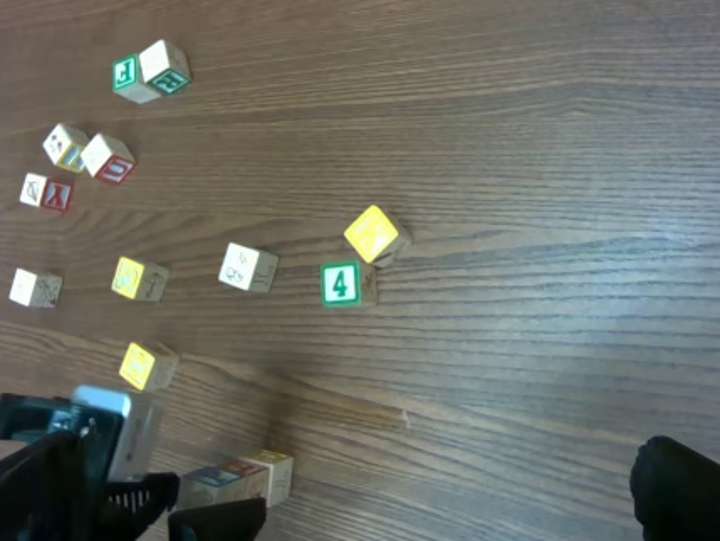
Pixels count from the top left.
Prompt: If someone said the white turtle-pictured cube at (247, 273) is to the right of the yellow-faced cube at (376, 237) in this photo, would they be wrong?
Response: yes

Prompt: Is the list [the yellow cube at (141, 276), the yellow-faced cube at (376, 237)] already sorted by image x from largest to smallest, with x growing rightward?
Response: no

Prompt: Suppose a robot must pull the white turtle-pictured cube at (247, 273), not push it, so it ends up further off-centre in the image. Which side of the white turtle-pictured cube at (247, 273) should the gripper hold, left or right?
Response: left

